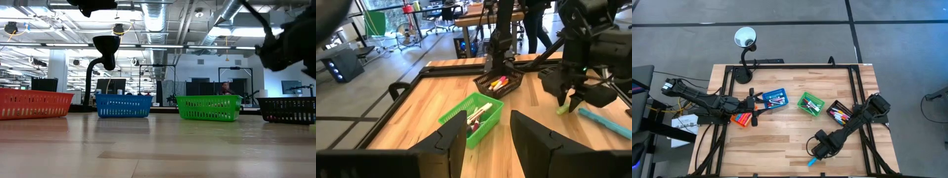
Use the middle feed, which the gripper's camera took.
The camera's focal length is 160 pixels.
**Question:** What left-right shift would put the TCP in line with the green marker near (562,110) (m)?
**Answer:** I need to move sideways to line up with the green marker near (562,110), and the move is 0.235 m to the right.

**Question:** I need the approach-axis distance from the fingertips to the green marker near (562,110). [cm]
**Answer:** Measured along the approach axis, the fingertips are short of the green marker near (562,110) by 30.6 cm.

